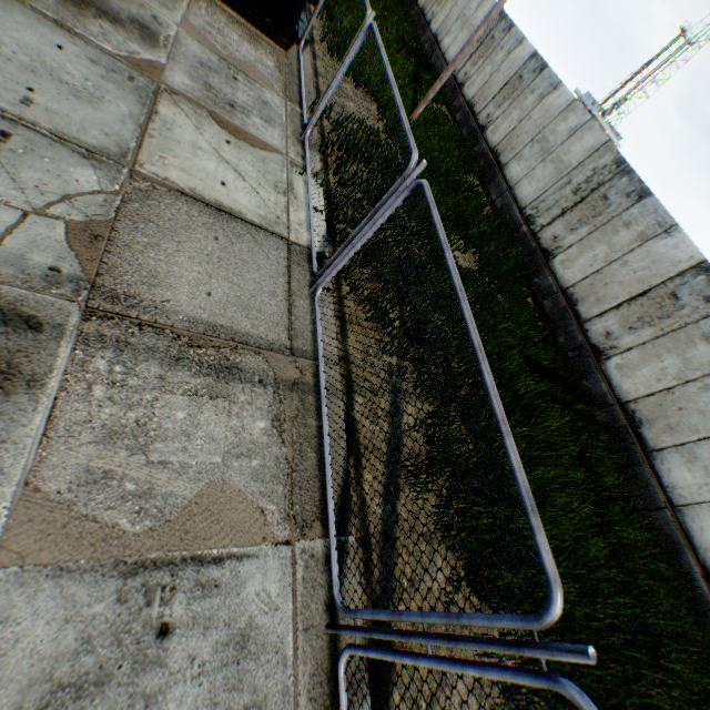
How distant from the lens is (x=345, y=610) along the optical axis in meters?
2.93

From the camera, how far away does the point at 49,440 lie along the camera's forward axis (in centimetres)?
255

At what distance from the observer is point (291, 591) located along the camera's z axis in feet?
10.0

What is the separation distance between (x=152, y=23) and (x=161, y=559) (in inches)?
301

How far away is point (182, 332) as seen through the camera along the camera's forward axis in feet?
11.6

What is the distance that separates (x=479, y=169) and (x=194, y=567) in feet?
52.1

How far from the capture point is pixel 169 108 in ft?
16.3

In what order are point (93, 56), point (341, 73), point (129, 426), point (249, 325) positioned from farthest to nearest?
point (341, 73)
point (93, 56)
point (249, 325)
point (129, 426)

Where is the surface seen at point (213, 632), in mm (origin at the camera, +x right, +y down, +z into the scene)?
(-1040, 2043, 2609)

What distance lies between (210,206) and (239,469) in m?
3.33

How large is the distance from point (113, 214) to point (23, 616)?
344 centimetres

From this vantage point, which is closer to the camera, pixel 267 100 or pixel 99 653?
pixel 99 653

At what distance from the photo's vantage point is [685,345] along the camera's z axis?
8.17m

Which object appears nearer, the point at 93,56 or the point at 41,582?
the point at 41,582

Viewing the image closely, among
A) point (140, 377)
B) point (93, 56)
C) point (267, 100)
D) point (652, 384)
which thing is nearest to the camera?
point (140, 377)

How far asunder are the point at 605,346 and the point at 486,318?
4.08 metres

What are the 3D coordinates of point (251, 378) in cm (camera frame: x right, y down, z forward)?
(-110, 25, 377)

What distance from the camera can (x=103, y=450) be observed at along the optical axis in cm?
271

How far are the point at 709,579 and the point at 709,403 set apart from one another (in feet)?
11.6

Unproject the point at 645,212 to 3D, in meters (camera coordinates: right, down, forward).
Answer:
(7.71, -3.79, 9.44)

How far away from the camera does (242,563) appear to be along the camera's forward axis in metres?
2.93

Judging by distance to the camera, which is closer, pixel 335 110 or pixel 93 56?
pixel 93 56

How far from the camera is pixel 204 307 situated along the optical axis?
383 centimetres
